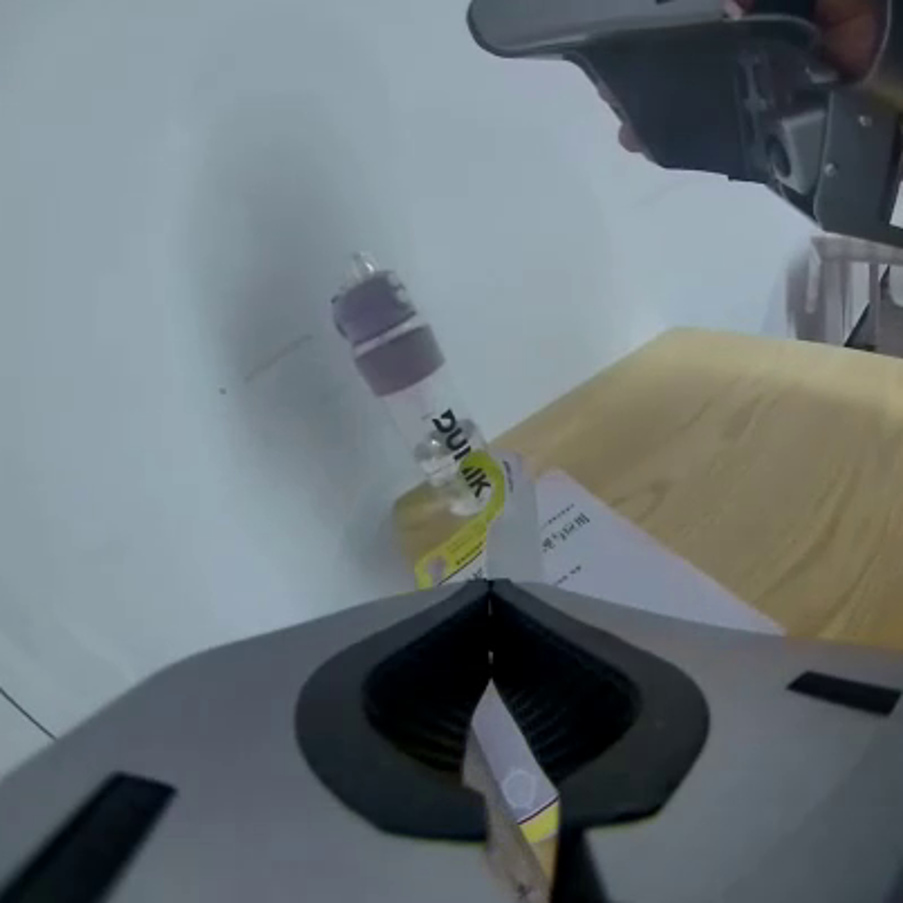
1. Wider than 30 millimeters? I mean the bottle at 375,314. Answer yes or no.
yes
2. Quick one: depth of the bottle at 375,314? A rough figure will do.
29 centimeters
